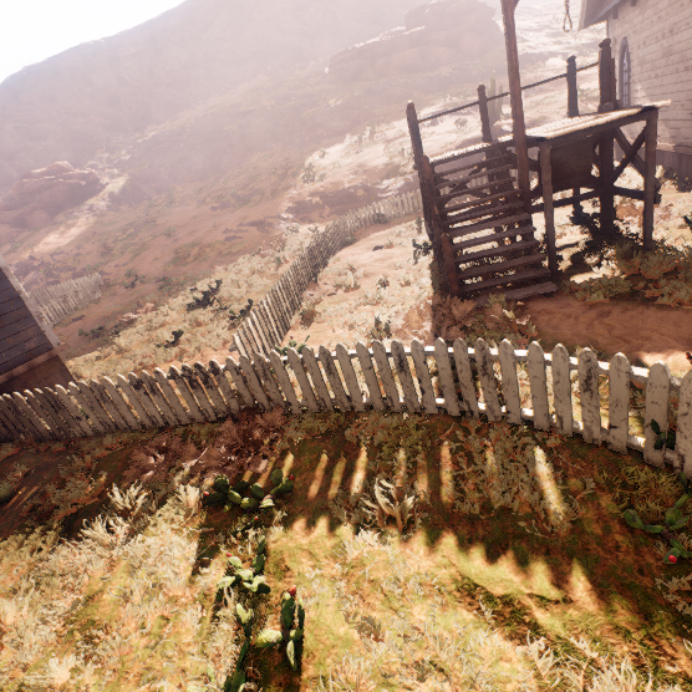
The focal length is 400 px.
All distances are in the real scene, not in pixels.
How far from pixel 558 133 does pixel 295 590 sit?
7.27 m

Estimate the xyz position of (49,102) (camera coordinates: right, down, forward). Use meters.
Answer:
(-37.56, -30.88, 53.00)

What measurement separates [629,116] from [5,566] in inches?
417

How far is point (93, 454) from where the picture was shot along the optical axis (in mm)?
6550

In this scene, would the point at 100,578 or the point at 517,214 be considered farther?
the point at 517,214

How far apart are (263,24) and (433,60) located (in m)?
32.3

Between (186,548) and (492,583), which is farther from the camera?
(186,548)

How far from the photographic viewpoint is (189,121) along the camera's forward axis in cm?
4659

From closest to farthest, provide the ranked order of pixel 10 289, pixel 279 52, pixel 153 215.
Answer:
1. pixel 10 289
2. pixel 153 215
3. pixel 279 52

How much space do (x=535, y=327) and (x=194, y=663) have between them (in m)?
5.29

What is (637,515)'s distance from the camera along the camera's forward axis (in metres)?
2.74

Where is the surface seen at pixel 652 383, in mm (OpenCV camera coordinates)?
(2390, 297, 2977)

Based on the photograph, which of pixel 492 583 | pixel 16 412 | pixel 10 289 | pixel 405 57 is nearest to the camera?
pixel 492 583

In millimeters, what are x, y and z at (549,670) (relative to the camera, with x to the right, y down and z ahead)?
(1195, 1899, 2248)

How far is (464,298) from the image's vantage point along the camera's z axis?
7.04 metres

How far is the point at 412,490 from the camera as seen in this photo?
379 cm

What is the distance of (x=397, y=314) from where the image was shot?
6.76 metres

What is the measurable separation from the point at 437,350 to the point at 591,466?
5.93 ft

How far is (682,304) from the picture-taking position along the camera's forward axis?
17.2 feet

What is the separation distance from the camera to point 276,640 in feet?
9.36

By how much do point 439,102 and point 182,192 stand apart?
2396 cm

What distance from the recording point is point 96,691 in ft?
10.0
